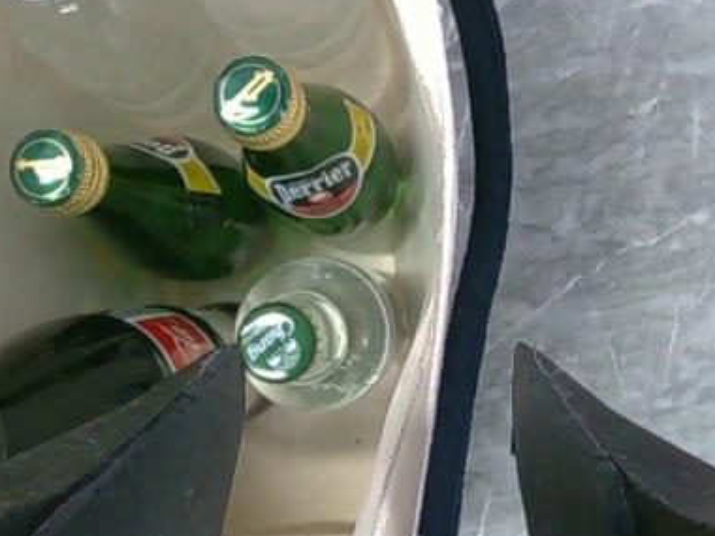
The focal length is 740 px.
The distance from the camera to the point at column 326, row 254 is 40.4 centimeters.
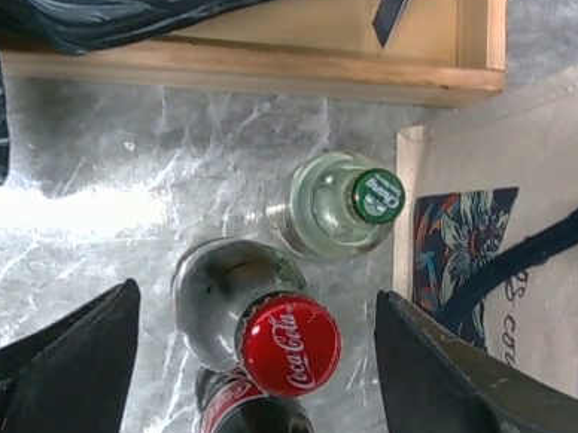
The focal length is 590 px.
The distance from the camera to the point at column 180, row 203 is 43.1 centimeters.
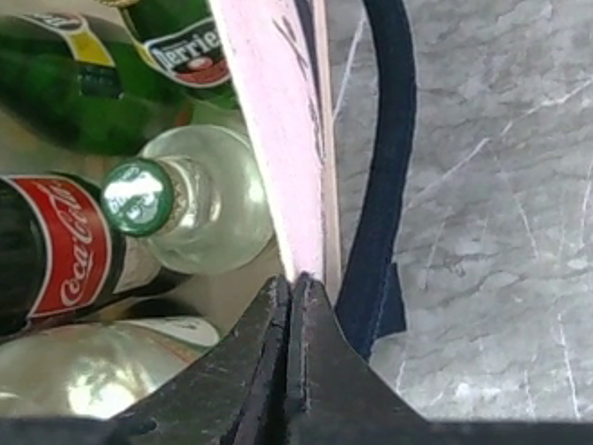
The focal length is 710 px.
The distance from the camera to the point at column 451, row 0 is 38.0 centimeters.
